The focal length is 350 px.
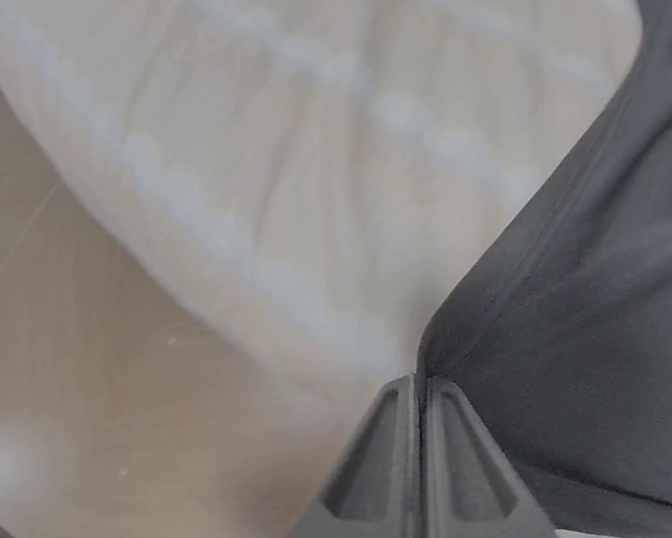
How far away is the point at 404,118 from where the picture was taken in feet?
0.383

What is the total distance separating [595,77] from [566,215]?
84mm

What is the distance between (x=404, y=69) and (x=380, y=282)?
8.5 cm

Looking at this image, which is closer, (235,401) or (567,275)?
(567,275)

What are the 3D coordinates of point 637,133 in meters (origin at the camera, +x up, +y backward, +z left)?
(0.048, -0.091, -0.112)

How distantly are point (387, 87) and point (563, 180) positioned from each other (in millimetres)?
75

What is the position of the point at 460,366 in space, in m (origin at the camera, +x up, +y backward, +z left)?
(-0.031, -0.103, -0.037)

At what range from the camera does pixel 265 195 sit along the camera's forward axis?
4.65 inches

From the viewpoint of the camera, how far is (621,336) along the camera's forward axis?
0.301 ft

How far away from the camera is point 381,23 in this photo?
12.6cm

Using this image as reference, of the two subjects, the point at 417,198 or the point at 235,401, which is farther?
the point at 235,401

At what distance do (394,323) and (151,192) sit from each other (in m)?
0.102

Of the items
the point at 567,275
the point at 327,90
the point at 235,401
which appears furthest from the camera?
the point at 235,401

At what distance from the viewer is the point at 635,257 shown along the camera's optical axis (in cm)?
8.9

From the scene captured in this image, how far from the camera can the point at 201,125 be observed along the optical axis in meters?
0.125

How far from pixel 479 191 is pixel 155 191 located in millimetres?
120

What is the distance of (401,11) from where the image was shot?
0.416 feet

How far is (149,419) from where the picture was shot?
52.3 cm

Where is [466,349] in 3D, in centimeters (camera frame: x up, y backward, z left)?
(-2.5, -10.0, -3.9)

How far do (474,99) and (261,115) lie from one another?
0.272 ft

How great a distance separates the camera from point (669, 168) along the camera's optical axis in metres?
0.088

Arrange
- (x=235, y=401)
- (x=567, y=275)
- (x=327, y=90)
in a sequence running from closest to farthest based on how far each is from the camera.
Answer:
(x=567, y=275) → (x=327, y=90) → (x=235, y=401)

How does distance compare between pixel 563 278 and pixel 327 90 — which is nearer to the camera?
pixel 563 278
